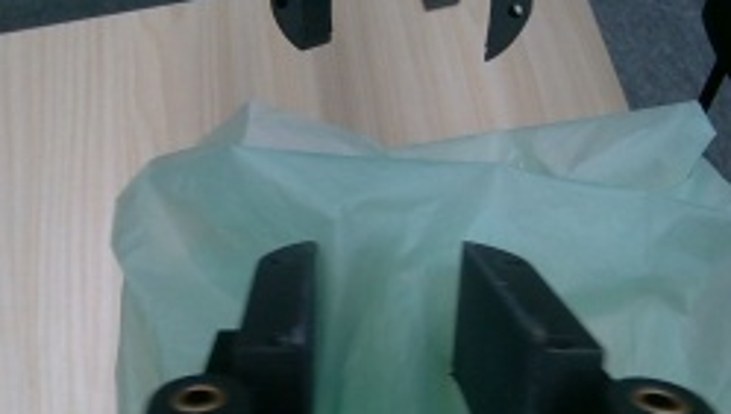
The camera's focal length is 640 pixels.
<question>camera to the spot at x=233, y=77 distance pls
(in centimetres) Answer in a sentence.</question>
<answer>The distance from the camera to the spot at x=233, y=77 is 37.4 centimetres.</answer>
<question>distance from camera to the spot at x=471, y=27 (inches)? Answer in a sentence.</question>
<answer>Along the camera's viewing axis, the spot at x=471, y=27 is 14.9 inches out.</answer>
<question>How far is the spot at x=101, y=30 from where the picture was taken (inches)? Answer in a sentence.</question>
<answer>The estimated depth of the spot at x=101, y=30 from the camera is 15.7 inches.</answer>
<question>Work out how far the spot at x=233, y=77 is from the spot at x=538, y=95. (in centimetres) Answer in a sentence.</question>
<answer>The segment joining the spot at x=233, y=77 and the spot at x=538, y=95 has a length of 17.2 centimetres.</answer>
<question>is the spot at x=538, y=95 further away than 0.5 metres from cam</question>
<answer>nope</answer>
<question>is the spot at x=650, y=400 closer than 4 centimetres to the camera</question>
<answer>nope</answer>
